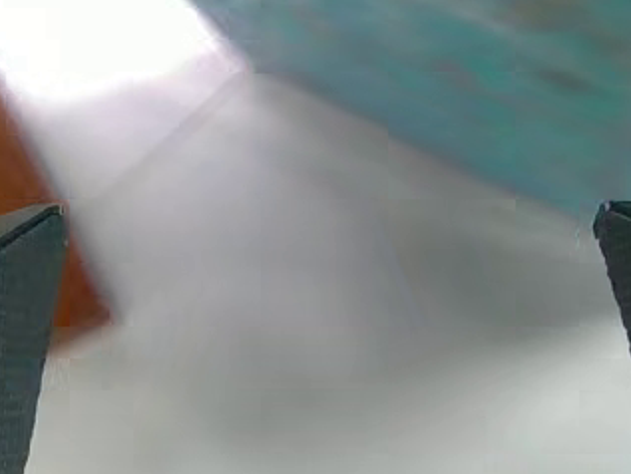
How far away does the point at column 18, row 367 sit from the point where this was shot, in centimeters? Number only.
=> 8.2
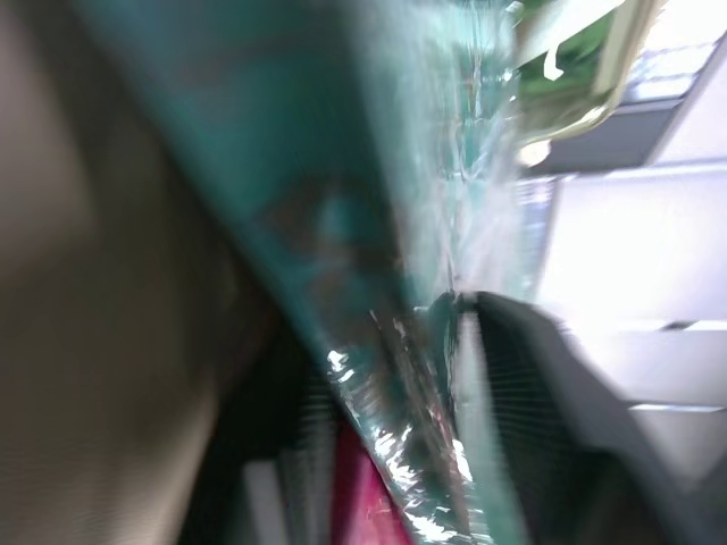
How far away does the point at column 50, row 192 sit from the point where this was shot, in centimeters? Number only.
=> 6.5
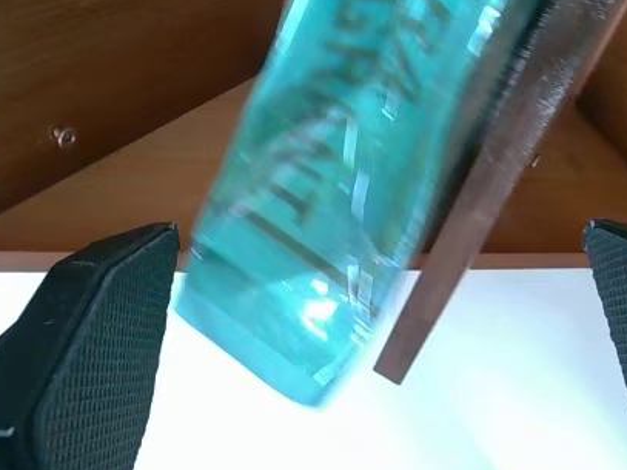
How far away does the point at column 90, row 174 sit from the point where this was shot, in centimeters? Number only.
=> 21.5
